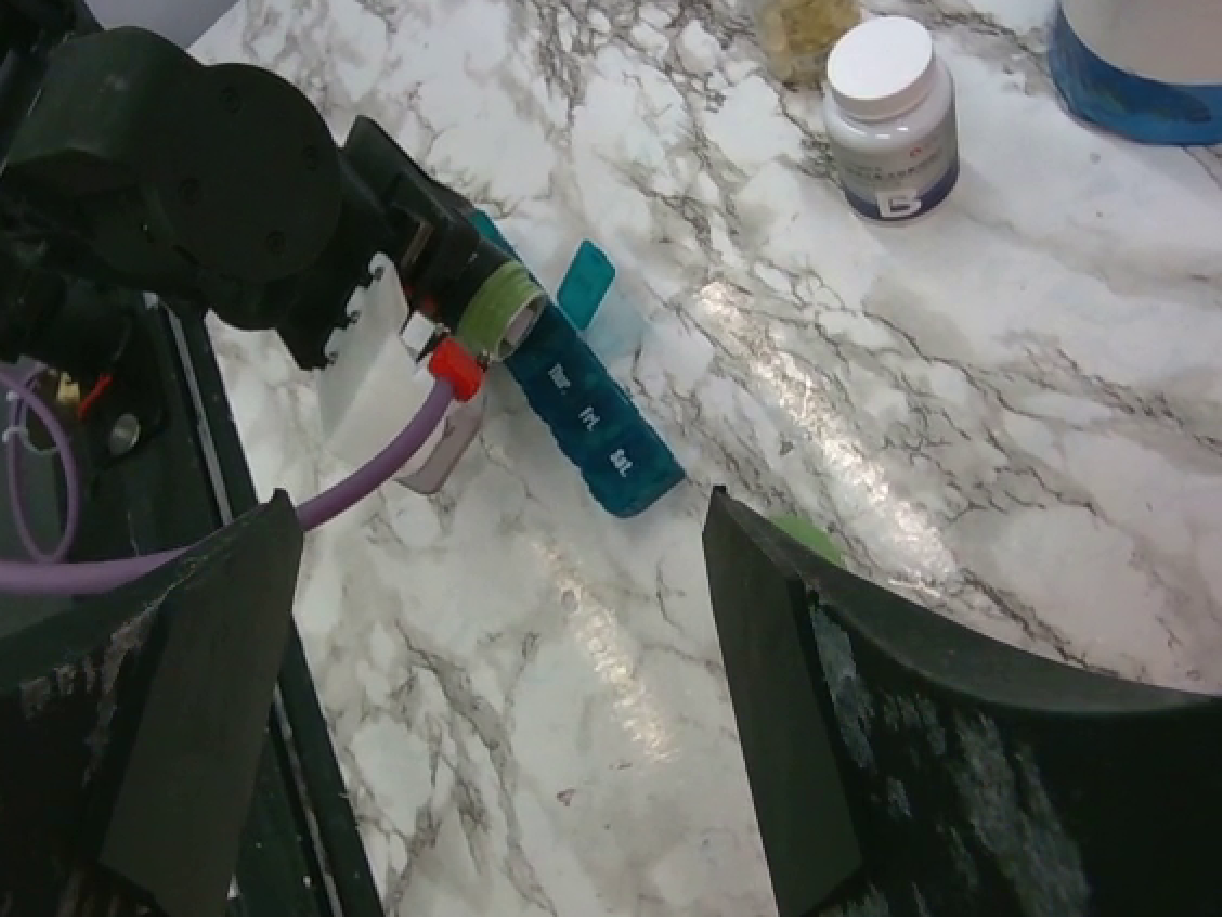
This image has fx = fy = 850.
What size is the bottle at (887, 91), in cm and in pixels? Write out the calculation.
Physical span: about 8.8 cm
Opposite edges: (882, 18), (897, 219)
Span in pixels = sqrt((897 - 882)^2 + (219 - 18)^2) = 202 px
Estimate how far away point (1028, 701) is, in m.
0.063
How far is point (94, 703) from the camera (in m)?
0.080
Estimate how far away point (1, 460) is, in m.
0.659
